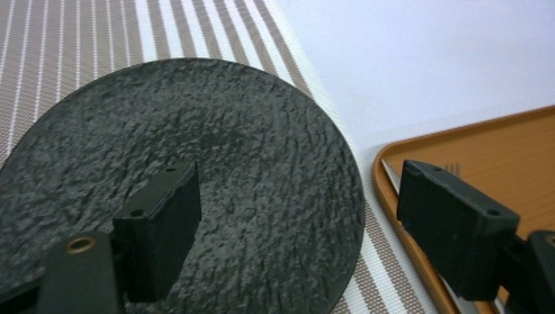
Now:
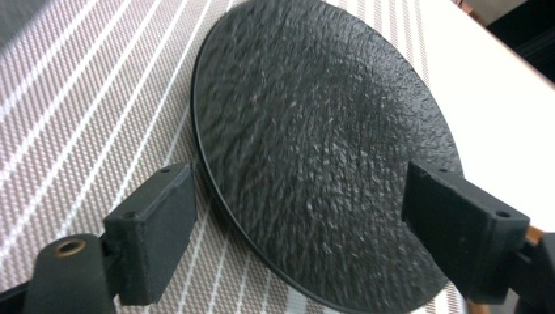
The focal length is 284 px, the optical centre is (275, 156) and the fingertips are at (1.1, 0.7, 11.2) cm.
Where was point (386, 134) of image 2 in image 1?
[247, 147]
